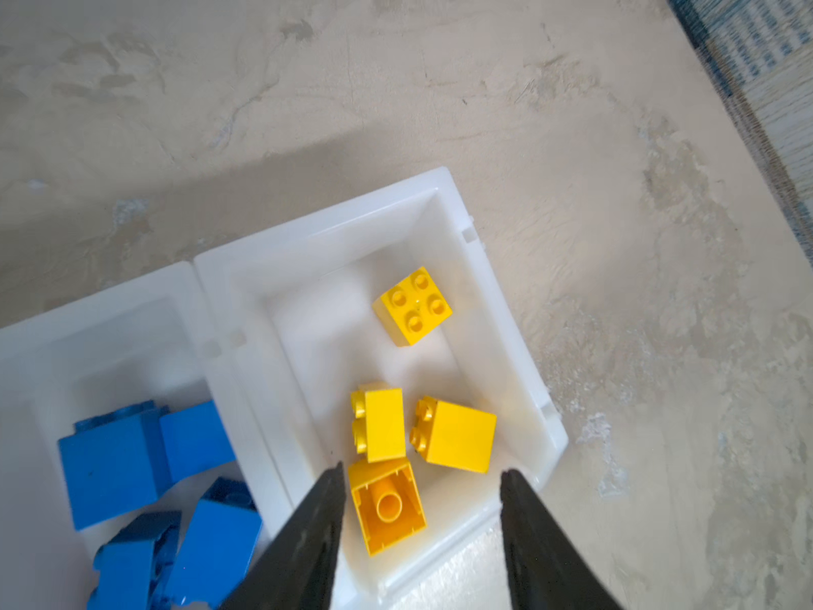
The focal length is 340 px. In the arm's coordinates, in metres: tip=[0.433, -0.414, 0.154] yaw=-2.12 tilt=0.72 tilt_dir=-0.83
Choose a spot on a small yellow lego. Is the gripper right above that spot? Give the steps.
Small yellow lego: pixel (382, 484)
Where the gripper would land: (383, 441)
Error right in the image ≈ 0.001 m
Error up in the image ≈ -0.021 m
Image right, in the arm's axes = (cos(yaw), sin(yaw)) = (cos(-2.12), sin(-2.12)) = (-0.522, -0.853)
Image up, in the arm's axes = (-sin(yaw), cos(yaw)) = (0.853, -0.522)
Move = error right × image right + error up × image up = 0.001 × (-0.522, -0.853) + (-0.021) × (0.853, -0.522) = (-0.018, 0.010) m
Goal = tip + move = (0.433, -0.414) + (-0.018, 0.010) = (0.415, -0.404) m
Distance to move = √((-0.018)² + 0.010²) = 0.021 m
Lined up (within 0.02 m)? 0.021 ≥ 0.02, so no
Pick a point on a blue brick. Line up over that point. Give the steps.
Blue brick: pixel (195, 439)
Where the gripper would land: (383, 441)
Error right in the image ≈ -0.094 m
Error up in the image ≈ 0.000 m
Image right, in the arm's axes = (cos(yaw), sin(yaw)) = (cos(-2.12), sin(-2.12)) = (-0.522, -0.853)
Image up, in the arm's axes = (-sin(yaw), cos(yaw)) = (0.853, -0.522)
Move = error right × image right + error up × image up = -0.094 × (-0.522, -0.853) + 0.000 × (0.853, -0.522) = (0.049, 0.080) m
Goal = tip + move = (0.433, -0.414) + (0.049, 0.080) = (0.482, -0.334) m
Distance to move = √(0.049² + 0.080²) = 0.094 m
Lined up to begin with (within 0.02 m)? 0.094 ≥ 0.02, so no
